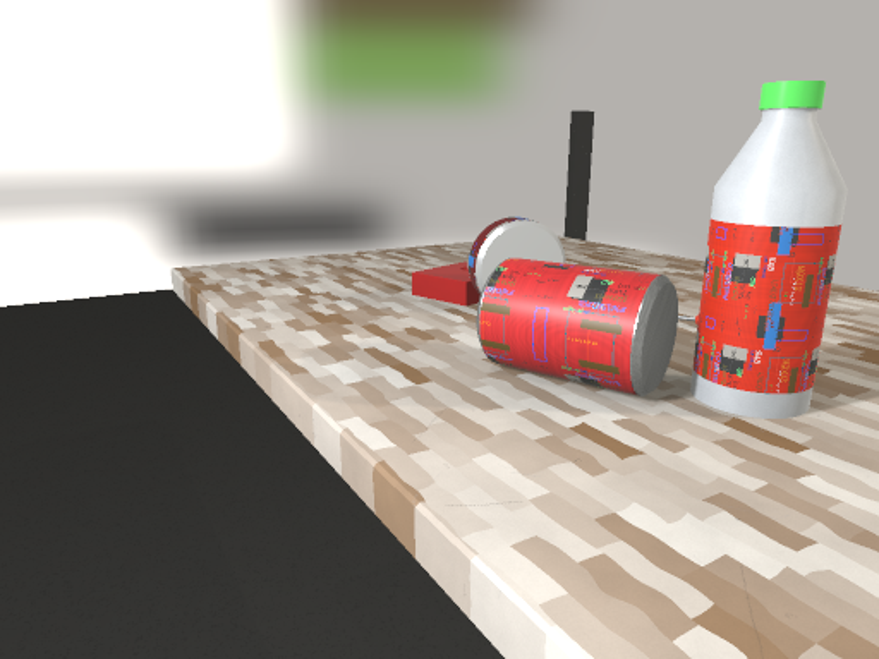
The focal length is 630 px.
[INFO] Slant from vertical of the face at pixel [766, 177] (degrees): 29
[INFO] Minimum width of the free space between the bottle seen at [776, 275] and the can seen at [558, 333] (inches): 0.5
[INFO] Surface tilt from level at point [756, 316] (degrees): 90
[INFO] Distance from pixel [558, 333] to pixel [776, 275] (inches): 4.7
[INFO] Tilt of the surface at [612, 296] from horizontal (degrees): 42
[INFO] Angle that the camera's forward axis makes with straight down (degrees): 74
